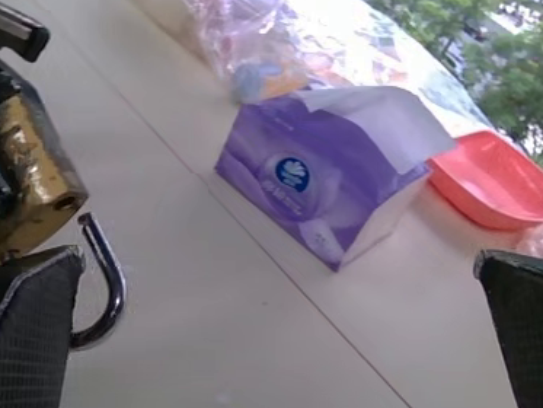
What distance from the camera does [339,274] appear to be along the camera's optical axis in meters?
0.355

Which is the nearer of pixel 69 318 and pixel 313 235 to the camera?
pixel 69 318

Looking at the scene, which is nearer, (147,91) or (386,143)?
(386,143)

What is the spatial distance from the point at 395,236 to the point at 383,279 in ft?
0.179

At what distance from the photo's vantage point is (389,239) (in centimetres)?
40.9

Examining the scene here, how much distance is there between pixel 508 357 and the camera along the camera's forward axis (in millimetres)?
95

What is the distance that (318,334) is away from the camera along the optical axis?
1.003ft

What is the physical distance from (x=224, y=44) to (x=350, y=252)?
0.202 metres

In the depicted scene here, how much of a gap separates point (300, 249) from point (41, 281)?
285mm

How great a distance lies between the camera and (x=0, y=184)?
3.87 inches

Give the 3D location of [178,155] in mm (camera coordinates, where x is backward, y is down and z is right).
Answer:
(-393, -33, -64)

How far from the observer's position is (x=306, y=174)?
334mm

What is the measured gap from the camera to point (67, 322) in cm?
8.6

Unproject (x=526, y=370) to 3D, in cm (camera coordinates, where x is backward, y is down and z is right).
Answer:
(-8.9, 2.5, 3.8)

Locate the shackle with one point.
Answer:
(101, 284)

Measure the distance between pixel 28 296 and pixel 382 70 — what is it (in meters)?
0.416

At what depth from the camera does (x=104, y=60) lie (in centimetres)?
46.6

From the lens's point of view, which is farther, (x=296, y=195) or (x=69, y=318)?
(x=296, y=195)
